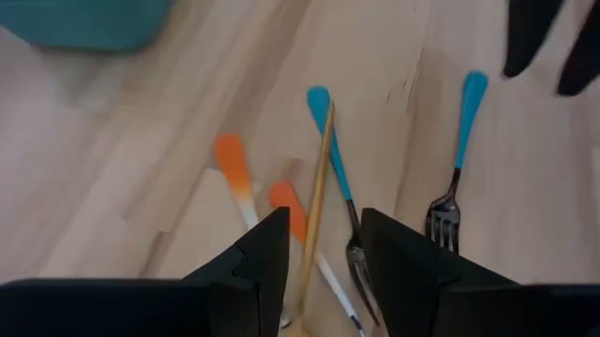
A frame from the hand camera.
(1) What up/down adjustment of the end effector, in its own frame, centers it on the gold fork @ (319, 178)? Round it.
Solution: 2 centimetres down.
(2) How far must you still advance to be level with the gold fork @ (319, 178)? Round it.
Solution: 10 centimetres.
